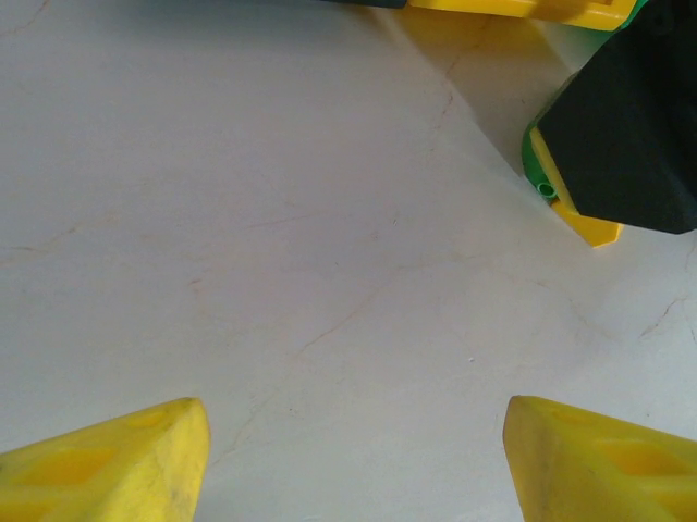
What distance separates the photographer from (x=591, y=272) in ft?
0.682

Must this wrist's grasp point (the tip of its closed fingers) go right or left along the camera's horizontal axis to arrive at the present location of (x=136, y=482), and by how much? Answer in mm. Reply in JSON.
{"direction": "left", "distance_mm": 35}

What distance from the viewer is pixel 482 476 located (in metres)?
0.166

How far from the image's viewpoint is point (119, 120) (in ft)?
0.502

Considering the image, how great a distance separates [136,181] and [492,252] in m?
0.147

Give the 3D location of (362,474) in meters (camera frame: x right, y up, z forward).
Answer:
(0.005, -0.077, 0.152)

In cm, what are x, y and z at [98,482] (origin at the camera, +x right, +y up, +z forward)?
(-3.6, -3.2, 6.0)

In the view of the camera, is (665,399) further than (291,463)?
Yes

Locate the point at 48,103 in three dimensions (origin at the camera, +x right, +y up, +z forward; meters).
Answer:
(-0.104, 0.054, 0.147)

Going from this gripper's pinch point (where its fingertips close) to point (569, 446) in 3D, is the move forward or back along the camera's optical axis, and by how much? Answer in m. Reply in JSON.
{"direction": "back", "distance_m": 0.026}

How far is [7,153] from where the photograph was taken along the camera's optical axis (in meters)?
0.139

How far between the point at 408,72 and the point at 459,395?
14.6 cm

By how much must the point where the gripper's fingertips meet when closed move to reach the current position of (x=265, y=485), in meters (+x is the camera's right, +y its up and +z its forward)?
(-0.029, -0.040, 0.048)

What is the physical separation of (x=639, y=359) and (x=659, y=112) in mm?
136

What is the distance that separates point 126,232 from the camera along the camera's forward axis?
145 millimetres

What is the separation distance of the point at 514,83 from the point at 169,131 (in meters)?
0.170

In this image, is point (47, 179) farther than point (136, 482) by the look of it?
Yes

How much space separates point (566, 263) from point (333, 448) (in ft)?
0.453

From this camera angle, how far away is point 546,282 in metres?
0.198

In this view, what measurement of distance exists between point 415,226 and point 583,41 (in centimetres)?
16.9

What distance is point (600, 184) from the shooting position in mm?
139

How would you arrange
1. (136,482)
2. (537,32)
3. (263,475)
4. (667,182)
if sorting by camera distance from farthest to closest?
(537,32) > (263,475) > (667,182) > (136,482)

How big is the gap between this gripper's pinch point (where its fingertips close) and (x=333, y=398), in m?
0.064

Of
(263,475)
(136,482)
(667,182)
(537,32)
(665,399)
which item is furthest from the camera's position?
(537,32)

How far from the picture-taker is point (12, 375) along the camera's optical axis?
0.415ft

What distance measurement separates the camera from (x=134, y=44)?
6.34 inches

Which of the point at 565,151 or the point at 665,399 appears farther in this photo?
the point at 665,399
